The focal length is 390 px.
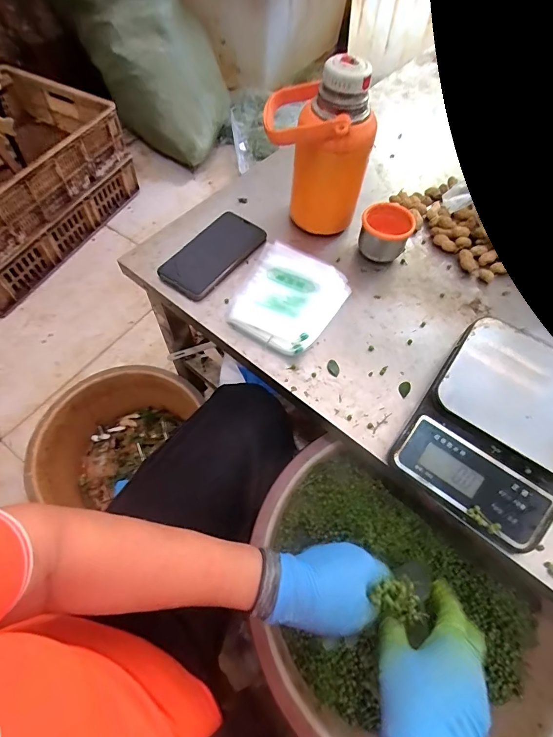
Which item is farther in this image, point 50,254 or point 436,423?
point 50,254

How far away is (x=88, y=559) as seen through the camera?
11.42 inches

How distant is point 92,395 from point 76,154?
2.361 feet

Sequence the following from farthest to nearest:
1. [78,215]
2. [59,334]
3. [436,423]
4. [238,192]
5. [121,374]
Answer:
1. [78,215]
2. [59,334]
3. [121,374]
4. [238,192]
5. [436,423]

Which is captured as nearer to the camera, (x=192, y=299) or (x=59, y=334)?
(x=192, y=299)

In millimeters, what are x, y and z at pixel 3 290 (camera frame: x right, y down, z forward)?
(-719, -205, 1030)

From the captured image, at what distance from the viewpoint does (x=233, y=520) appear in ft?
1.426

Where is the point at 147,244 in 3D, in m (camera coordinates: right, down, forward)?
(-0.183, -0.175, 0.555)

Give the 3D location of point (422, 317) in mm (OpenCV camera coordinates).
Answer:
(191, -68, 514)

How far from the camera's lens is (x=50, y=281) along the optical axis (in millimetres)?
1137

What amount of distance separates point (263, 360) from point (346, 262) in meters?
0.213

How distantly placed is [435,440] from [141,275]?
417mm

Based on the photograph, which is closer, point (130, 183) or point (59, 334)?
point (59, 334)

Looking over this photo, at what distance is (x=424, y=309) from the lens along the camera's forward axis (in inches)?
20.54

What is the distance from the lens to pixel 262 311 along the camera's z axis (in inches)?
19.43

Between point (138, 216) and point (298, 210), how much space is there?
1.009 meters

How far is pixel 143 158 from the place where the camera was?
146.7 cm

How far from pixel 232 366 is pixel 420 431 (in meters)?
0.351

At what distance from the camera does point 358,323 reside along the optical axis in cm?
50.8

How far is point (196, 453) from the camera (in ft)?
1.456

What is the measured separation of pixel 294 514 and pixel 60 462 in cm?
52.7

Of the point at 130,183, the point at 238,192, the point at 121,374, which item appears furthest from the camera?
the point at 130,183

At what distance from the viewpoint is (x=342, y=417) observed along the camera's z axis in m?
0.438
